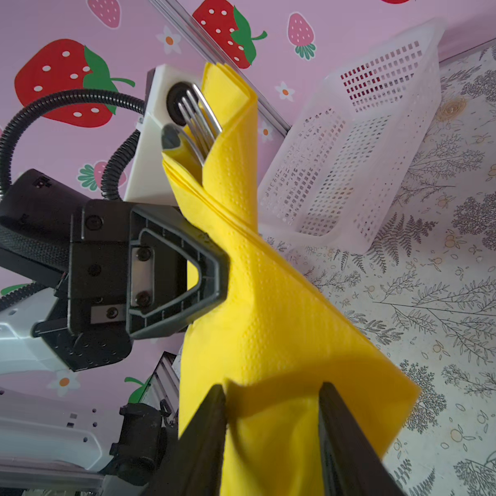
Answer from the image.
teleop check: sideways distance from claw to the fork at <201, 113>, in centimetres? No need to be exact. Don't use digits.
Three centimetres to the left
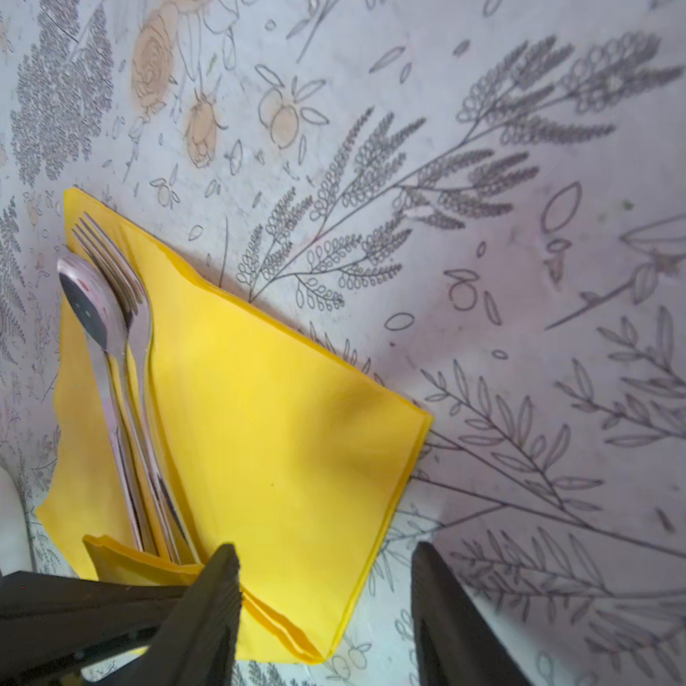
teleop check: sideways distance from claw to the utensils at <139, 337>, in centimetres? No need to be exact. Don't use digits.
Eight centimetres to the left
